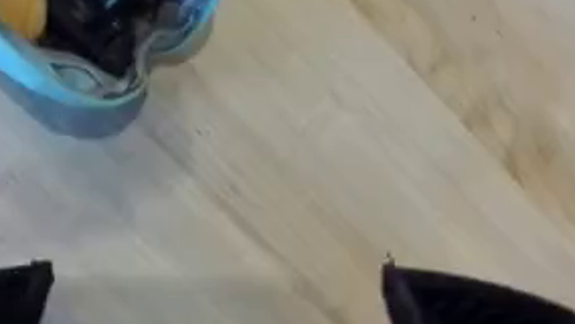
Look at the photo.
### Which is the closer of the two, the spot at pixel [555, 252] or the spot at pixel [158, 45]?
The spot at pixel [158, 45]

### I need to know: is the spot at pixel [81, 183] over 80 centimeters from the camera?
No

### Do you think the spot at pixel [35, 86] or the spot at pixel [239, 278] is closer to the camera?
The spot at pixel [35, 86]

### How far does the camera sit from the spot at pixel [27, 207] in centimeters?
~36.6 centimeters

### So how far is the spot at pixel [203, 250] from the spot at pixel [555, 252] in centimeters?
~21.3 centimeters

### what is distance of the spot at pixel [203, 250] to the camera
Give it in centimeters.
~39.1 centimeters

